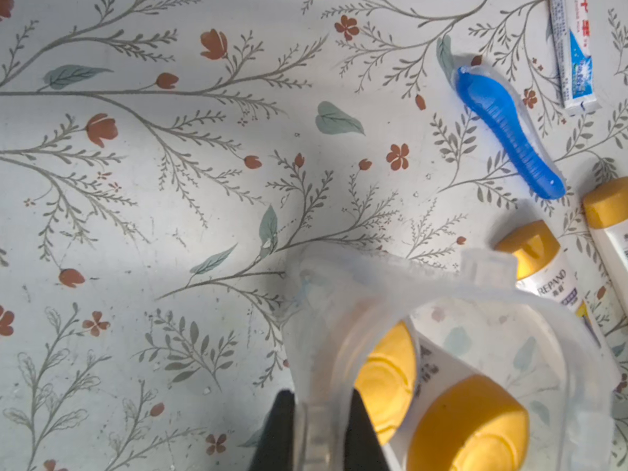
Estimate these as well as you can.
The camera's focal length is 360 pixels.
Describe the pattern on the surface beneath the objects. The pale surface has a botanical print of thin branches, grey-green leaves and small rust-coloured flowers.
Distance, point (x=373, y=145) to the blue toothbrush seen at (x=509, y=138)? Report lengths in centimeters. 9.1
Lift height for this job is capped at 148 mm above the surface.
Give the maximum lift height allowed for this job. The maximum lift height is 148 mm above the surface.
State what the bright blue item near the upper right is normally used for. Brushing teeth
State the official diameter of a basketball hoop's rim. A regulation basketball rim is 18 inches, or about 46 cm, across on the inside.
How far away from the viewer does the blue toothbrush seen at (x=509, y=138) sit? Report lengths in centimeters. 22.9
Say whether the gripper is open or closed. Closed on the clear container's rim
